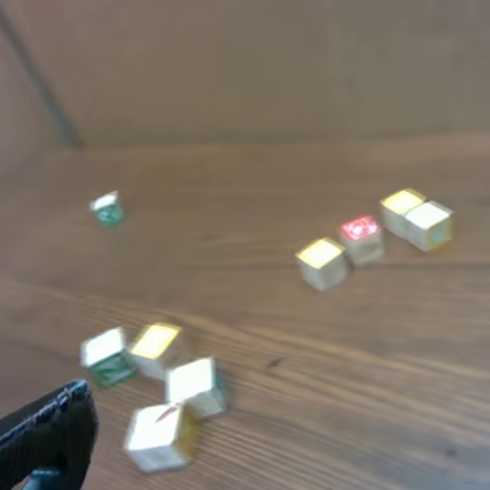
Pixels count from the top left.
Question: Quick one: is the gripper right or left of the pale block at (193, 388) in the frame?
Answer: right

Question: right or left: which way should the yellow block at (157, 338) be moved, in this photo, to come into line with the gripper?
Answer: right

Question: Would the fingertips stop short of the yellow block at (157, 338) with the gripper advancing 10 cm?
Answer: yes

